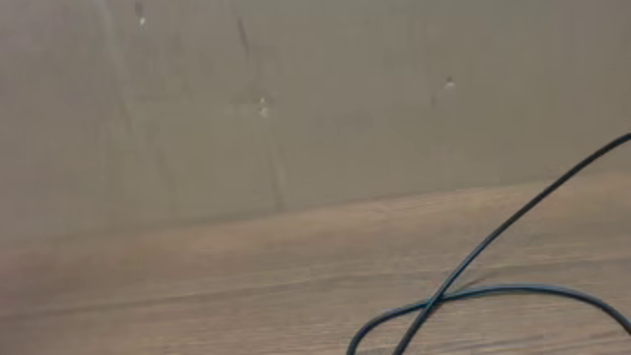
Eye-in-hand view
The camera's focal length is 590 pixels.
With the surface at x=28, y=304 set to zero depth, the surface at x=135, y=241 sits at 94 mm.
Seen from the camera, of the surface at x=144, y=122 and the surface at x=542, y=199 the further one is the surface at x=144, y=122.
In this image, the depth of the surface at x=26, y=295 is roughly 596 mm.
From the lens, the surface at x=438, y=206 is about 587 mm away.
The actual distance between the surface at x=28, y=304 and the surface at x=542, y=199 is close to 491 mm.
The surface at x=97, y=237 appears at a camera distance of 698 mm.
